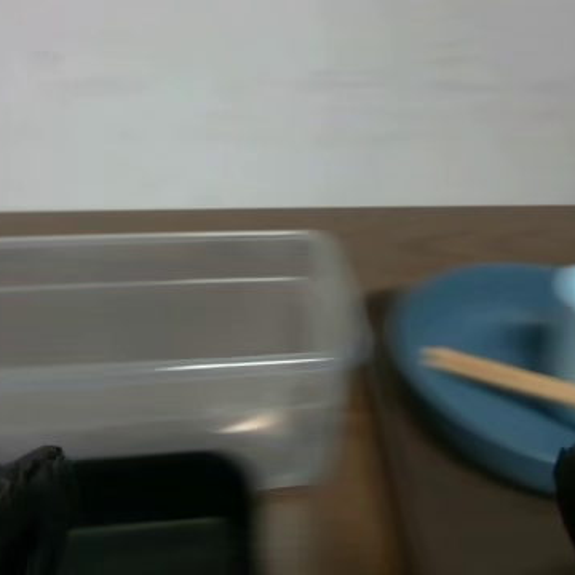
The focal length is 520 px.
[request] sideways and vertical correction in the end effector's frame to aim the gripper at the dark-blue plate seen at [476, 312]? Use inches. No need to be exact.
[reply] Right by 5 in / down by 5 in.
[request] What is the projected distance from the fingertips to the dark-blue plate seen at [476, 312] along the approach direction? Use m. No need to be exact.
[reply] 0.28 m.
